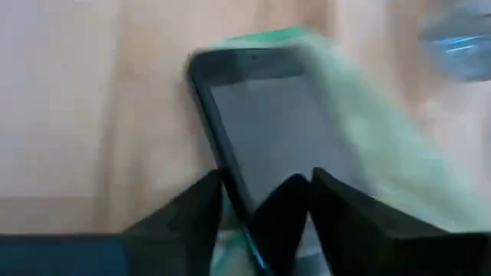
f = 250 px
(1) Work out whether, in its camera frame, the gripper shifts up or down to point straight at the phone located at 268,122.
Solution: Up, in the camera frame.
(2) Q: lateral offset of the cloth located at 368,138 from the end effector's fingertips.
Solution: Roughly 61 mm right for the cloth located at 368,138.
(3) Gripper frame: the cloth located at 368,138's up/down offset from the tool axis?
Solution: 5 mm up relative to the gripper axis.
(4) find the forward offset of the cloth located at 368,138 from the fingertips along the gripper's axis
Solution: The cloth located at 368,138 is 39 mm ahead.
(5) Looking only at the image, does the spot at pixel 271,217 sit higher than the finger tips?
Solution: No.
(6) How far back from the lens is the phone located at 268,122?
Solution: 112 mm or so.
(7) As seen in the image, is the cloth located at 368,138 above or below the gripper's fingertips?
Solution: The cloth located at 368,138 appears above the gripper's fingertips in the image.
